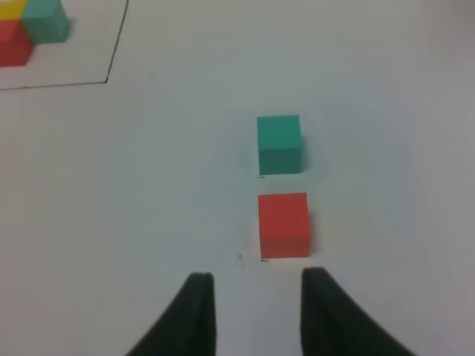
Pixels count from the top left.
**If I slice the image with a vertical cut through the gripper, which piece, left or right, would contain the teal cube @ x=279, y=136?
A) right
B) left**
A

**Treated as a south-up map, would the teal cube @ x=279, y=136 lie to the north of the red block @ x=284, y=219?
A) no
B) yes**
A

